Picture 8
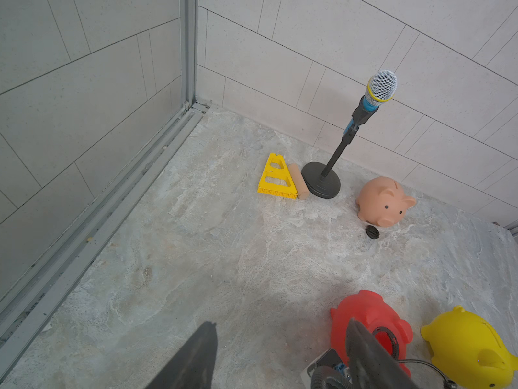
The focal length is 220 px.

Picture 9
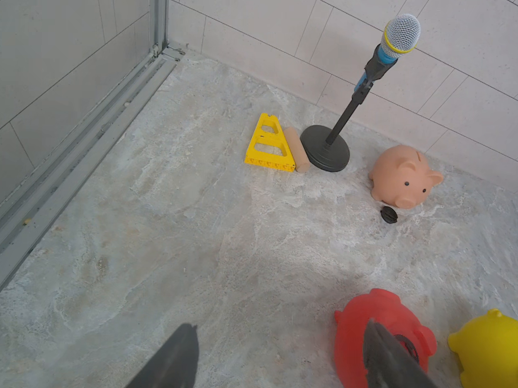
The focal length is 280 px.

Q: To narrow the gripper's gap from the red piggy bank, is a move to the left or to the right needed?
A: Right
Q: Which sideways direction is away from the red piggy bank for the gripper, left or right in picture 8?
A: Left
